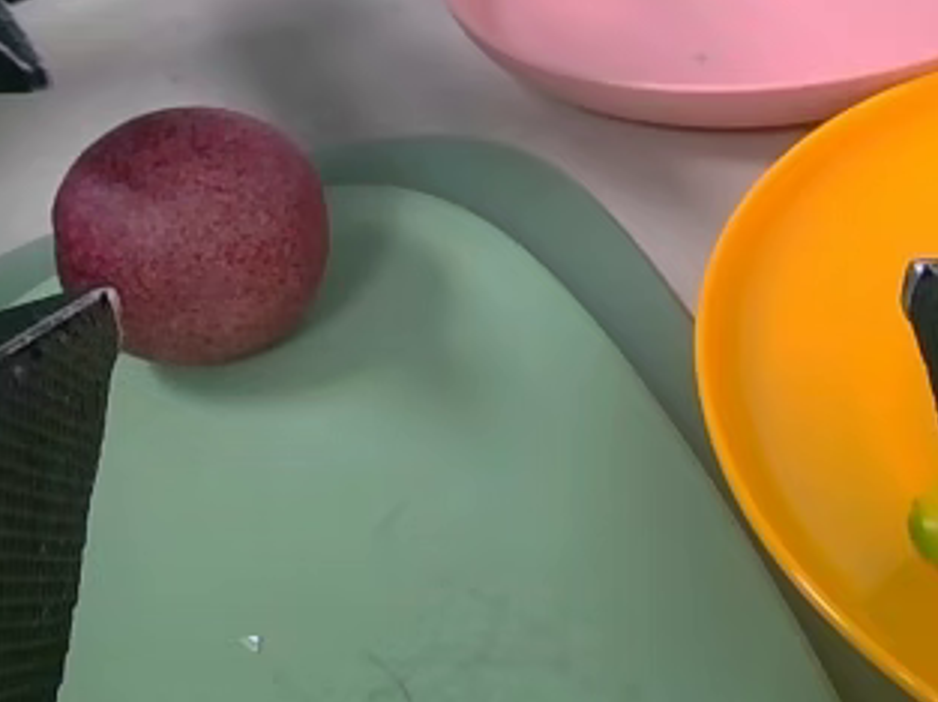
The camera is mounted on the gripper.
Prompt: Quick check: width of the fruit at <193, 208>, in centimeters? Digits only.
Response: 5.9

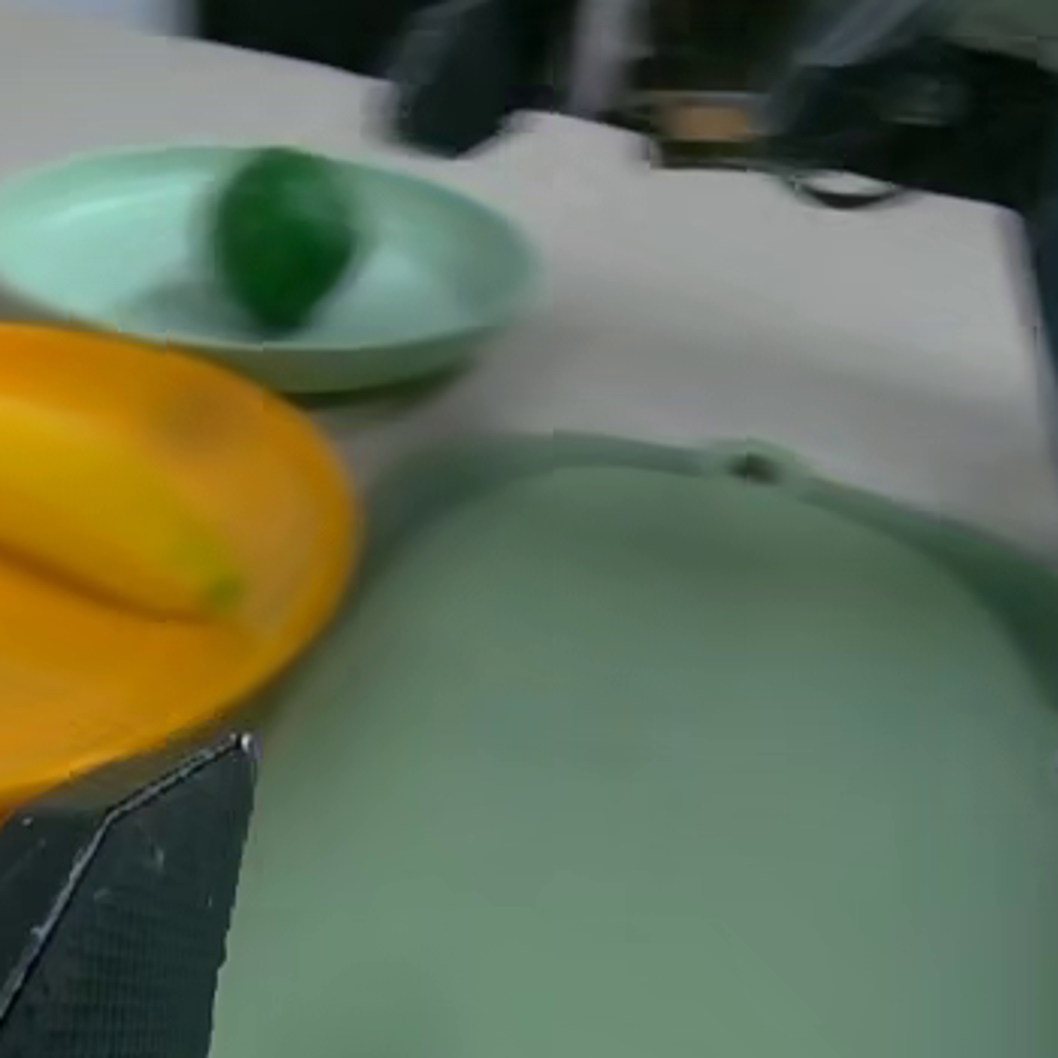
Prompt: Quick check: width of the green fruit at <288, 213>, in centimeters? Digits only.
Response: 4.7

